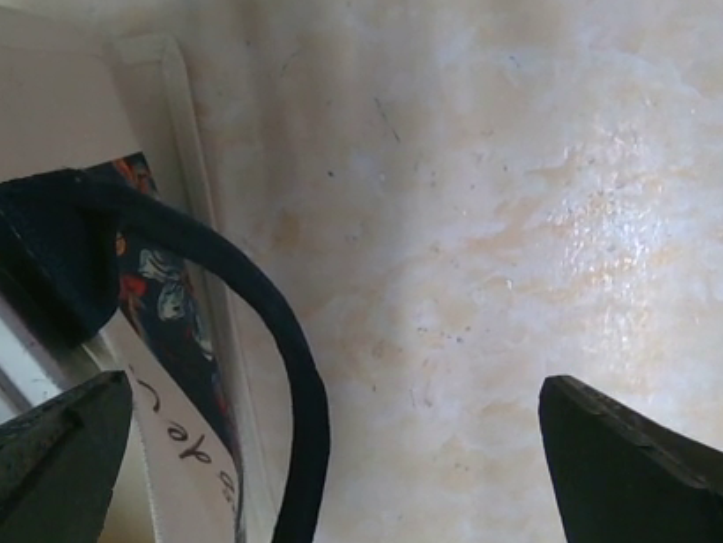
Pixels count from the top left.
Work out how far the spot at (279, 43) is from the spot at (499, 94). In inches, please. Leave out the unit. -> 4.3
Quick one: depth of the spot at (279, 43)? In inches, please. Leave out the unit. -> 13.3
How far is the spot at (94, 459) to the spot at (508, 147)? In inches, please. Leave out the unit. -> 10.2
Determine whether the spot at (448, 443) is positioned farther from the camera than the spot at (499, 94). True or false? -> True.
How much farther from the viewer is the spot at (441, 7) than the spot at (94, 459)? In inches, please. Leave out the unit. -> 7.8
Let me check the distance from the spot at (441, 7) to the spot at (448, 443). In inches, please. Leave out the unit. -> 8.9
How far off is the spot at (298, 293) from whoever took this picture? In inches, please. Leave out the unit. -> 14.6
